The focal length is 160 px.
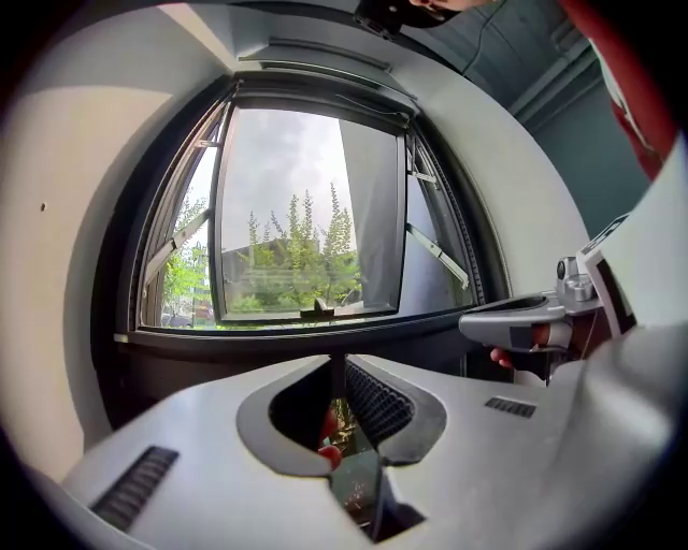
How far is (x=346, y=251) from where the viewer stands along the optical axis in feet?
1.94

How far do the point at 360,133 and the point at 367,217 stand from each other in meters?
0.35

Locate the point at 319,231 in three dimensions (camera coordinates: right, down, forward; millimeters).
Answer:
(-75, -151, 546)

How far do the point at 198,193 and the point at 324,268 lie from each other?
45.5 cm

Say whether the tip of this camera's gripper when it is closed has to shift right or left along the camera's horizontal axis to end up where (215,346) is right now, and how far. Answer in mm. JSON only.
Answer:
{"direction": "left", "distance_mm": 151}

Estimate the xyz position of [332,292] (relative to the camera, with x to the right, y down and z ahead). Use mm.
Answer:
(-33, 66, 601)

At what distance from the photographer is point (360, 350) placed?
0.20 metres

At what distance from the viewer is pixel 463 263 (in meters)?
0.38

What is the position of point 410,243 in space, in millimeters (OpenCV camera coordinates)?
(264, -123, 594)

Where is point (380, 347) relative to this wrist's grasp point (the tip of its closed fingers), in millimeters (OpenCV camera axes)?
(45, 48, 102)

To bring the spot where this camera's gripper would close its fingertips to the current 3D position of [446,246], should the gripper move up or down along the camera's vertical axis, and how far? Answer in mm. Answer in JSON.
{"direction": "up", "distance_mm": 142}

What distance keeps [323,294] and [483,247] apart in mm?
521

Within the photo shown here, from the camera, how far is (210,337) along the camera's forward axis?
0.15 meters

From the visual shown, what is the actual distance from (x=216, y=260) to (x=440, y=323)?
1.983 feet

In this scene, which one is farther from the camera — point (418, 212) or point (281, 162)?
point (418, 212)

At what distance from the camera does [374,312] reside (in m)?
0.62

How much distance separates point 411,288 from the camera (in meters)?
0.63

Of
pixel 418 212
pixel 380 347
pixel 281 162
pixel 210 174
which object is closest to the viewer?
pixel 380 347

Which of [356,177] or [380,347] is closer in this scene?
[380,347]

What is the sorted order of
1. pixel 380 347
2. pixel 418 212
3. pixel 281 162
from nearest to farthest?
1. pixel 380 347
2. pixel 281 162
3. pixel 418 212

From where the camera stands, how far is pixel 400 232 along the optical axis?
60.5 cm

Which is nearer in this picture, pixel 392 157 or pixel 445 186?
pixel 445 186

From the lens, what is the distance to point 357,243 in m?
0.60

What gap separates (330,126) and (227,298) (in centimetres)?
72.6

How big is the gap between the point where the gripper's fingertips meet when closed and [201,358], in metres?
0.18

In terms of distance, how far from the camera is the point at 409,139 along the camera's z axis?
521 millimetres

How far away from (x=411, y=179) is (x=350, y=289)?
50.1cm
